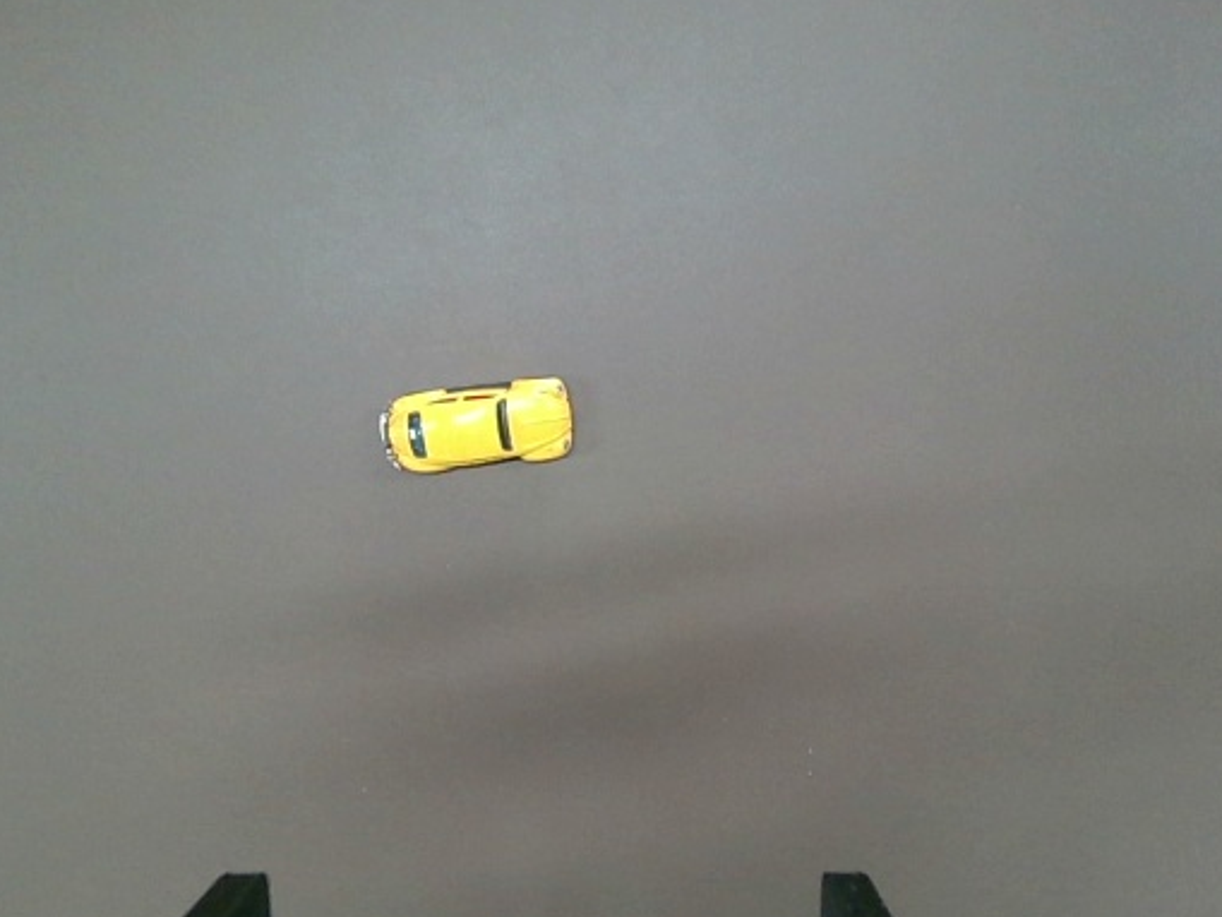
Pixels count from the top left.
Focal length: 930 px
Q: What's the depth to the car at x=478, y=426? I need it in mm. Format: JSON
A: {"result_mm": 529}
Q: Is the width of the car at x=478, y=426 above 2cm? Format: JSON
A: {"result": true}
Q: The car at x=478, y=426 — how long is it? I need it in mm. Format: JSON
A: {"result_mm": 110}
